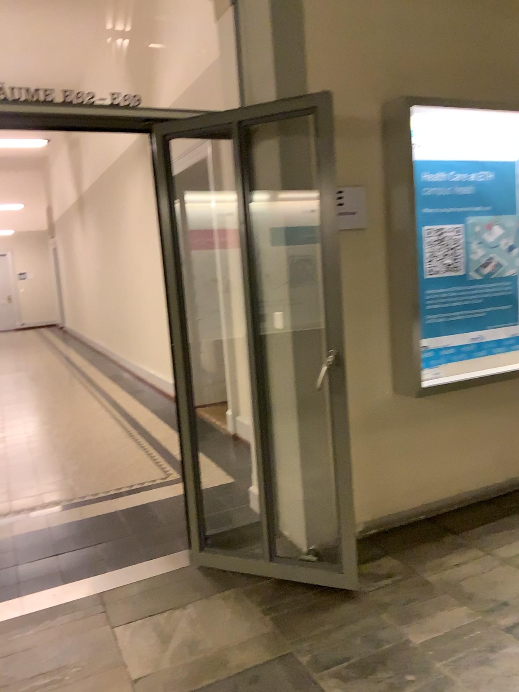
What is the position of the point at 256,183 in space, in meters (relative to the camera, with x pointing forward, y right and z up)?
(2.79, -0.01, 0.75)

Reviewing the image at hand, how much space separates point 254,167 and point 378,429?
4.92 feet

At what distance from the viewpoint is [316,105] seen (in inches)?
88.9

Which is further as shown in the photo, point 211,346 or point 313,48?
point 211,346

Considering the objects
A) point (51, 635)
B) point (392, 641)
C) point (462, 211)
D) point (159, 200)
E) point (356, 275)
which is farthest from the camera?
point (462, 211)

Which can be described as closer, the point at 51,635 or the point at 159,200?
the point at 51,635

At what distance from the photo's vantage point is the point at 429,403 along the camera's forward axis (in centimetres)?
320

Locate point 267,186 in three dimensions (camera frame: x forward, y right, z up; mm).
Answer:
(2797, 45, 739)

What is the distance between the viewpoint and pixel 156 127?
268cm

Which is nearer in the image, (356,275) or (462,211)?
(356,275)

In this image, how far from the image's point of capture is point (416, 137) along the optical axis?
293cm

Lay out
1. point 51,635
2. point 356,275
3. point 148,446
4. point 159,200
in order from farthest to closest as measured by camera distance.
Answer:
point 148,446 → point 356,275 → point 159,200 → point 51,635

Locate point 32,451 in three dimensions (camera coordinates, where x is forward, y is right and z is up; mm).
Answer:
(4738, -1861, -931)

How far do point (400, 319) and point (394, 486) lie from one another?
93 centimetres

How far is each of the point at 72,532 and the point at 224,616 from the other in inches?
50.4

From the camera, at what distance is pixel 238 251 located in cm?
245

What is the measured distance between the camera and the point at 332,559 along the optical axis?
8.97 feet

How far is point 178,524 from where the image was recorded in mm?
3293

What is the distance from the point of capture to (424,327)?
309 cm

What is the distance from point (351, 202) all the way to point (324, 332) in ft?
2.83

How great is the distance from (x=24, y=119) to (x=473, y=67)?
232cm

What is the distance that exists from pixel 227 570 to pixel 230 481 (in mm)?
1002

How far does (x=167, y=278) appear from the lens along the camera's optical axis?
2779mm
